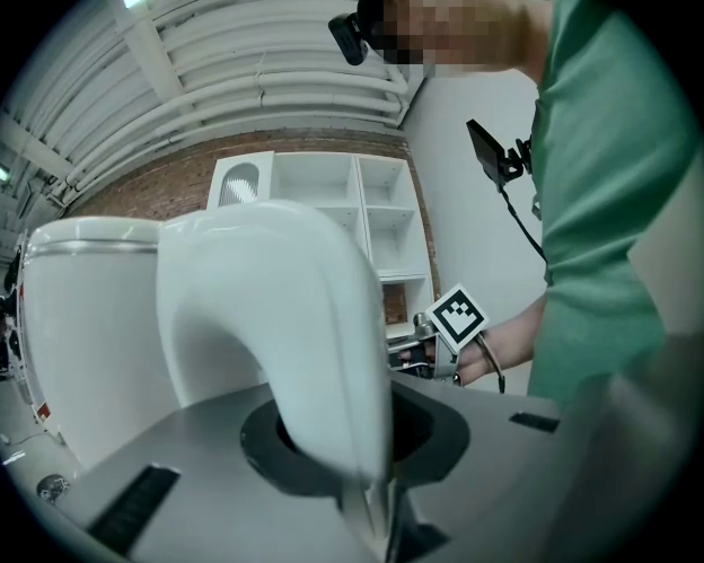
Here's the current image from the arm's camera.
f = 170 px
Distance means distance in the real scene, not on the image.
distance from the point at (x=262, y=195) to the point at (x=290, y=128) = 103.0 cm
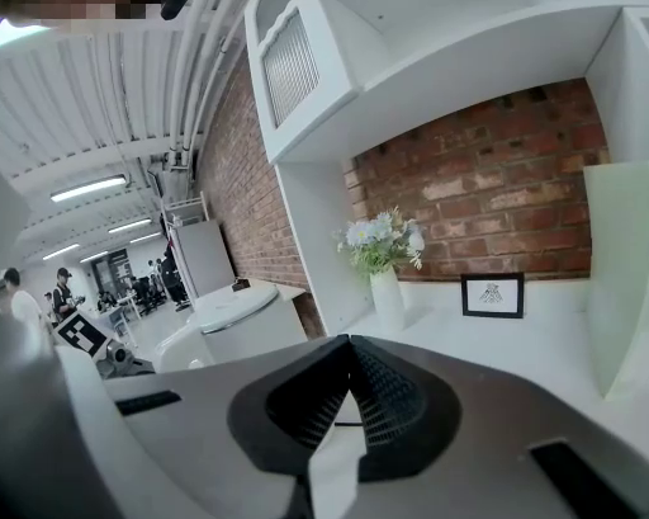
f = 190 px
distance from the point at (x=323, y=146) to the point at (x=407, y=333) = 53.3 cm
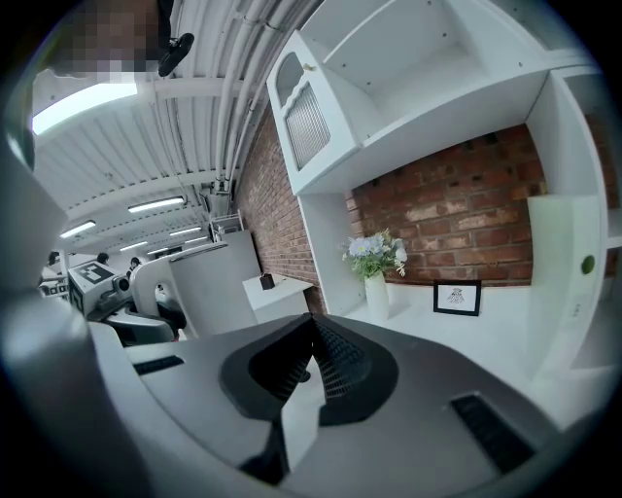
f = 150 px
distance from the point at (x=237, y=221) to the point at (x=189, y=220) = 185.0 cm
